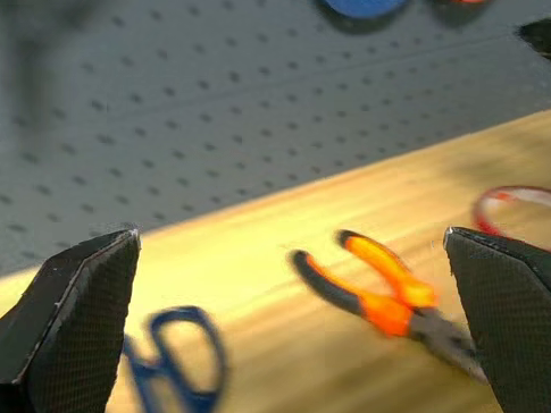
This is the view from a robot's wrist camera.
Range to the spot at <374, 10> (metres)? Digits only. 0.33
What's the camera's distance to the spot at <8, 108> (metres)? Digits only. 0.26
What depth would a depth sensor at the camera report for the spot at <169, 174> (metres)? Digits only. 0.34
